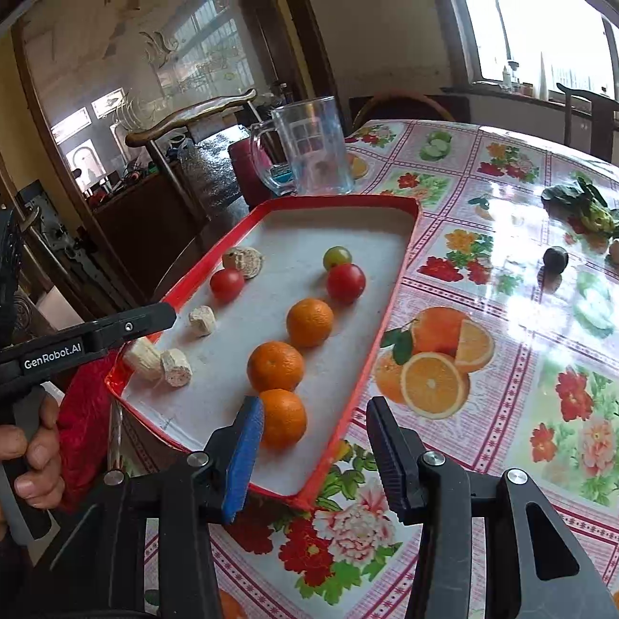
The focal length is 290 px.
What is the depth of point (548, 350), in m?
0.16
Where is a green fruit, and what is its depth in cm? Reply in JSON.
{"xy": [335, 256], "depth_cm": 24.8}
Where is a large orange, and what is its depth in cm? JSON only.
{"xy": [274, 364], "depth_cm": 17.5}
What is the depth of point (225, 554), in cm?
12.6
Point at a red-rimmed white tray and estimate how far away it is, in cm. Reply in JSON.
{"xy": [293, 231], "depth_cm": 33.9}
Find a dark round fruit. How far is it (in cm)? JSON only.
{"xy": [555, 258], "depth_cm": 19.0}
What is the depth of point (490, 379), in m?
0.16
